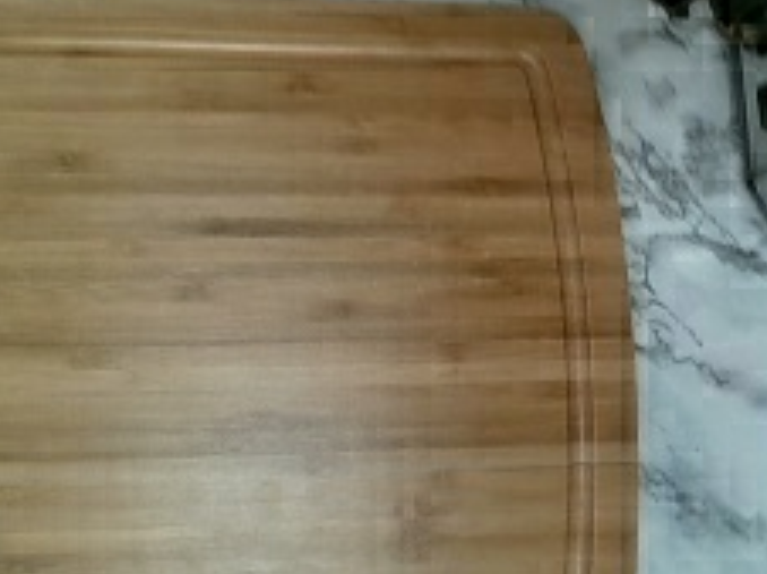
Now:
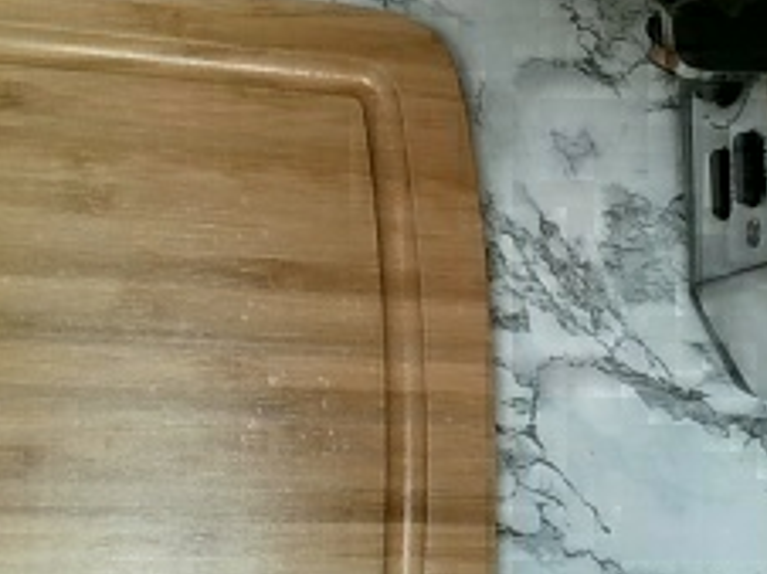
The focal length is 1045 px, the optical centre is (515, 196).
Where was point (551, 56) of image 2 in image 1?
[639, 28]
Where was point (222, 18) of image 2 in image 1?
[429, 22]
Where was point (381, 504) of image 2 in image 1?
[561, 327]
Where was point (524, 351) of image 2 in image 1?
[637, 231]
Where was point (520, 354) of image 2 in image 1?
[635, 234]
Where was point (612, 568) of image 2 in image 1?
[706, 369]
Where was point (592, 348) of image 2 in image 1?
[682, 226]
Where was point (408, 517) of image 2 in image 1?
[578, 336]
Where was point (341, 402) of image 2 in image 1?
[529, 265]
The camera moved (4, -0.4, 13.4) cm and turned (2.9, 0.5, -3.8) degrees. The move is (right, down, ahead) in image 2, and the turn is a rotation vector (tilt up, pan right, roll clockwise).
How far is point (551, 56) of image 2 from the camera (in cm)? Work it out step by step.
Match in image 1: (639, 28)
Lens distortion: small
Without the rotation = (639, 28) rotated by (-2.9, -0.5, 3.8) degrees = (638, 90)
Disparity in x = 638 - 551 = 87 px
Pixels from centre = 638 - 515 = 123 px
Depth = (focal length × move right - pixels from centre × move ahead) / disparity = (1045 × 4 - 123 × 13.4) / 87 = (4180 - 1648.2) / 87 = 2531.8 / 87 = 29.1 cm
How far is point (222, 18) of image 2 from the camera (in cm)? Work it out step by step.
Match in image 1: (429, 22)
Lens distortion: small
Without the rotation = (429, 22) rotated by (-2.9, -0.5, 3.8) degrees = (430, 70)
Disparity in x = 430 - 222 = 208 px
Pixels from centre = 430 - 515 = -85 px
Depth = (focal length × move right - pixels from centre × move ahead) / disparity = (1045 × 4 - (-85) × 13.4) / 208 = (4180 - (-1139)) / 208 = 5319 / 208 = 25.6 cm
